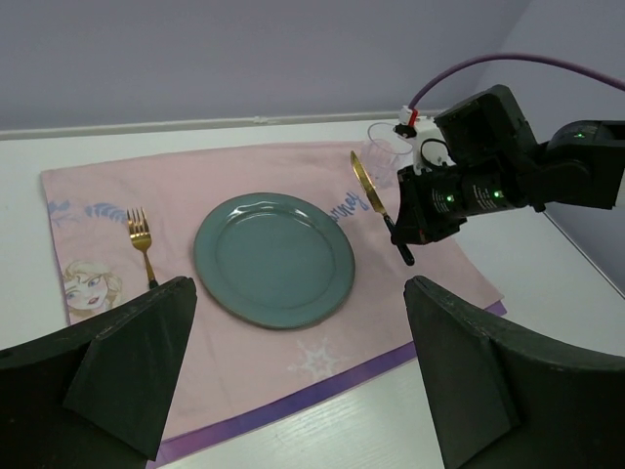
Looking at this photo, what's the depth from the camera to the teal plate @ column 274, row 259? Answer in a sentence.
In camera coordinates, the teal plate has a depth of 52.6 cm.
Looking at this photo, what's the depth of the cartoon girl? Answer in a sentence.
In camera coordinates, the cartoon girl has a depth of 44.1 cm.
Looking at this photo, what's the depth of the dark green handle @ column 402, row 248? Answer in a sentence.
In camera coordinates, the dark green handle @ column 402, row 248 has a depth of 55.1 cm.
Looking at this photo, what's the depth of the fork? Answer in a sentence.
In camera coordinates, the fork has a depth of 51.3 cm.
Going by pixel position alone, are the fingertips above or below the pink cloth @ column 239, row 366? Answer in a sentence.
In the photo, the fingertips are above the pink cloth @ column 239, row 366.
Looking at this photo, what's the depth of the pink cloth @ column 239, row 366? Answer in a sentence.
In camera coordinates, the pink cloth has a depth of 43.0 cm.
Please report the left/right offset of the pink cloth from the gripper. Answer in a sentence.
The lateral move that lines the hand up with the pink cloth is 7.9 cm left.
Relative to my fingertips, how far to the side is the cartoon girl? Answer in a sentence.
Compared with the fingertips, the cartoon girl sits off to the side by 25.3 cm left.
